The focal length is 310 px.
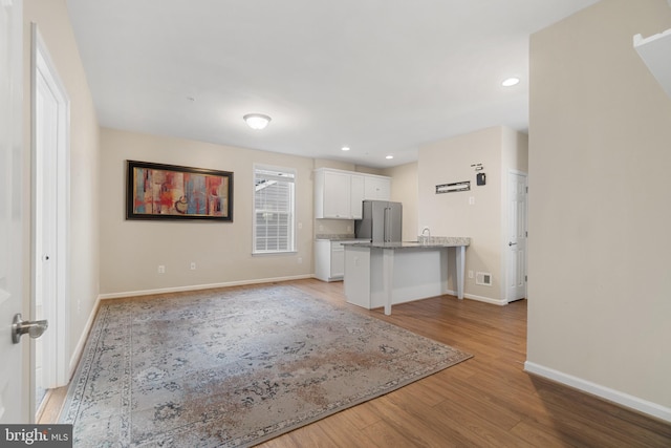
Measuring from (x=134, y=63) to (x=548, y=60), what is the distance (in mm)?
3478

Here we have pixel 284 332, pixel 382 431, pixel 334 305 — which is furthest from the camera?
pixel 334 305

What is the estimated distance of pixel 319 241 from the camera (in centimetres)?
652

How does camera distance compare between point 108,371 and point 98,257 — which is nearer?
point 108,371

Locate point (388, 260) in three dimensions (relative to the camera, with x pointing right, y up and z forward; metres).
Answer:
(0.68, -0.47, 3.94)

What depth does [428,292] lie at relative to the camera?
15.6 ft

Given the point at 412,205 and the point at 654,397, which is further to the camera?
the point at 412,205

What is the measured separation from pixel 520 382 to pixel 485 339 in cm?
86

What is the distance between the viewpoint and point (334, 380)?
224 cm

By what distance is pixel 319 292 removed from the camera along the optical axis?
5203 mm

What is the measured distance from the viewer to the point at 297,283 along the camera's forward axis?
233 inches

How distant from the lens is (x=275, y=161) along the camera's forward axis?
243 inches

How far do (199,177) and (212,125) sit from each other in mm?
1160

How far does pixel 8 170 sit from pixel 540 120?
2.90 metres

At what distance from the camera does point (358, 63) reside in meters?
2.79

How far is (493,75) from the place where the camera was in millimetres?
2982

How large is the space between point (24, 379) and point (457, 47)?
3.31 m

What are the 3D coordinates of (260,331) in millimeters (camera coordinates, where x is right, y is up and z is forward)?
(-797, -1137, 3262)

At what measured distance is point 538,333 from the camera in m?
2.32

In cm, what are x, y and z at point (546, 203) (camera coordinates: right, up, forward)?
(157, 16, 229)

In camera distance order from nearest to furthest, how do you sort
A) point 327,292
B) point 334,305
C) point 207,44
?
point 207,44 < point 334,305 < point 327,292

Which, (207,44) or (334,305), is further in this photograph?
(334,305)

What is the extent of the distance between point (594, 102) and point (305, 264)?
212 inches
